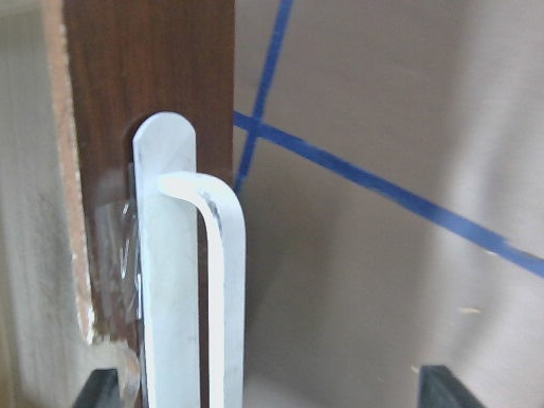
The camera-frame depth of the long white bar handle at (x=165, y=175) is 17.3 cm.
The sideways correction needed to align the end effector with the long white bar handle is 3.5 cm to the left.
